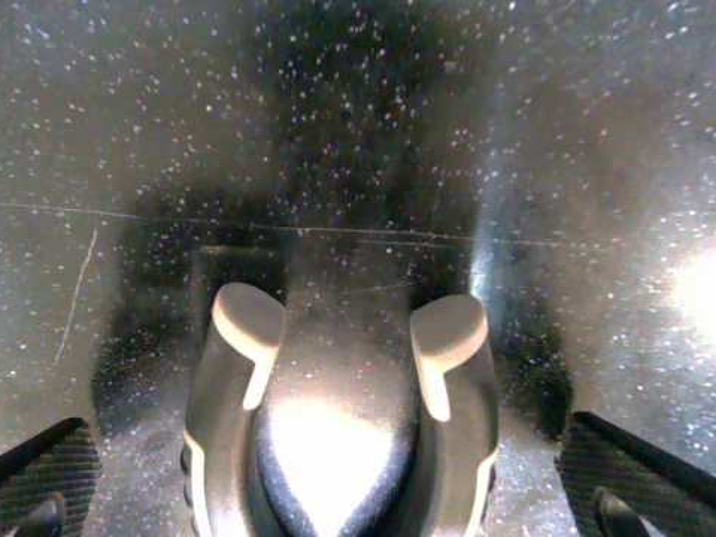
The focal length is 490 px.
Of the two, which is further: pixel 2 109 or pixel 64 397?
pixel 64 397

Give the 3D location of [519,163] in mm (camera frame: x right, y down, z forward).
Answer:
(26, -17, 80)

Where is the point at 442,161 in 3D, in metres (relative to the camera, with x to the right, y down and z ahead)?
(0.013, -0.017, 0.079)

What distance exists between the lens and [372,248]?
0.084 m

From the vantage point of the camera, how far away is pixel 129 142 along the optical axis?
7.3 cm

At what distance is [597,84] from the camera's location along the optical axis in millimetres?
76

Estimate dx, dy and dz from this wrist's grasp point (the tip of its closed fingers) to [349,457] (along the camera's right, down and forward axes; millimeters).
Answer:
(6, 4, 5)

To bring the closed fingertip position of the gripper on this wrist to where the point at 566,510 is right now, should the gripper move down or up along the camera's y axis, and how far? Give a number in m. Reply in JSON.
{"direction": "down", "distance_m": 0.018}

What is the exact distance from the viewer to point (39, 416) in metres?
0.092

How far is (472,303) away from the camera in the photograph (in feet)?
0.269

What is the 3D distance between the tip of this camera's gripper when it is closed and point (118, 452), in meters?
0.042

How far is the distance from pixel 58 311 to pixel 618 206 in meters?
0.099

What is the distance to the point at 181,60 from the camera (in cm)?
7.0

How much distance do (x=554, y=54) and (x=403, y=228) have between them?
0.034 meters

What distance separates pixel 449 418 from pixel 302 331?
3.0 cm

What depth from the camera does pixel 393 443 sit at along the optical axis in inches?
3.96

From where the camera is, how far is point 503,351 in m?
0.094

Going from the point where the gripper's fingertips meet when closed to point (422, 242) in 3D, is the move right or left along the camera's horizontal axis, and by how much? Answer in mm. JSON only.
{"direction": "right", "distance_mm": 19}

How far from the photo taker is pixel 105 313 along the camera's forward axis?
8.4 centimetres

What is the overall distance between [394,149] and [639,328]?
0.190 feet

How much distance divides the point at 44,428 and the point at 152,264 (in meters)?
0.045

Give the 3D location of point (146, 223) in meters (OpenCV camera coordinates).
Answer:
(-0.036, -0.008, 0.079)

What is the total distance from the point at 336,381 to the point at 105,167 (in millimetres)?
56
